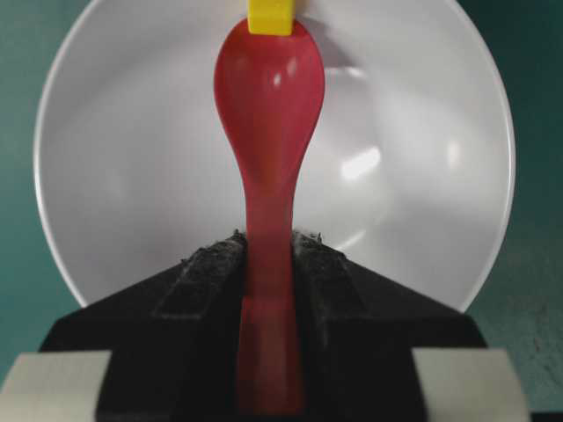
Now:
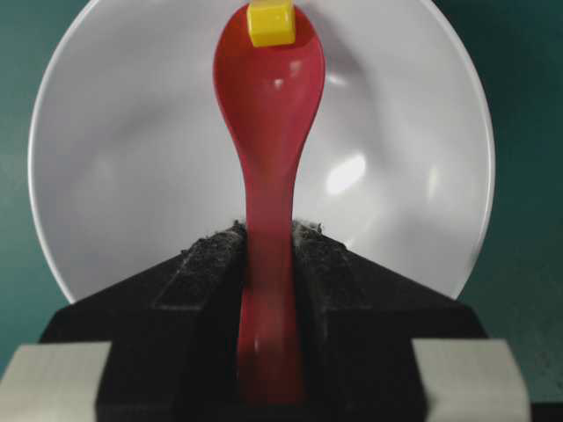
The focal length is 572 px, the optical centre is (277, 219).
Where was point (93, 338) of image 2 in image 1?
on the gripper
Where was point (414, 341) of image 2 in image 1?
on the gripper
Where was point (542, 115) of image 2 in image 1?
[551, 99]
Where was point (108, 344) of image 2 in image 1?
on the gripper
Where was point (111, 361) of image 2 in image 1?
on the gripper
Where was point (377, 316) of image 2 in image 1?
on the gripper
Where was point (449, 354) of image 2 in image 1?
on the gripper
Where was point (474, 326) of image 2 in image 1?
on the gripper
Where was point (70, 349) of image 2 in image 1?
on the gripper
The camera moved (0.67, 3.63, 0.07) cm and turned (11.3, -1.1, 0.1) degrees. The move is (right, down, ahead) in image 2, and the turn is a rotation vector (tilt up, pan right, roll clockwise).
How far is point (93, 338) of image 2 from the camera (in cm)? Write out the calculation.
In image 1: it moves with the camera, so can't triangulate
Depth ≈ 8.4 cm
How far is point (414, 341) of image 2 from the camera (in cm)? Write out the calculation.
In image 1: it moves with the camera, so can't triangulate
Depth ≈ 8.3 cm
